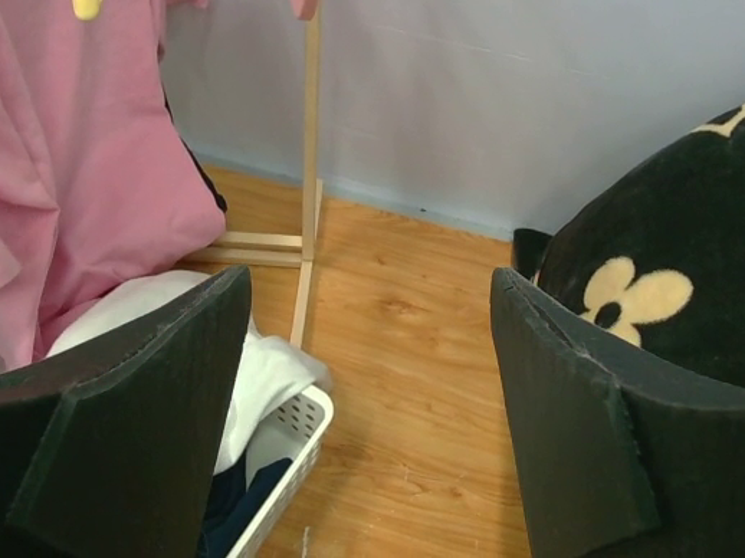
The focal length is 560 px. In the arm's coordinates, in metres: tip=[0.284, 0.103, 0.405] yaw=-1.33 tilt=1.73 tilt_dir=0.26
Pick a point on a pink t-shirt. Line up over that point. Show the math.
Pink t-shirt: pixel (72, 194)
Going straight down, the gripper lands: below the image
Offset right in the image ~ -0.249 m
Offset up in the image ~ 0.273 m
Image right, in the arm's axes = (cos(yaw), sin(yaw)) = (cos(-1.33), sin(-1.33)) = (0.238, -0.971)
Image up, in the arm's axes = (-sin(yaw), cos(yaw)) = (0.971, 0.238)
Move = offset right * image right + offset up * image up = -0.249 * (0.238, -0.971) + 0.273 * (0.971, 0.238) = (0.206, 0.307) m
New position = tip + move = (0.284, 0.103) + (0.206, 0.307) = (0.490, 0.410) m
Length of the move = sqrt(0.206**2 + 0.307**2) = 0.370 m
Already lined up (within 0.02 m)? 0.370 >= 0.02, so no
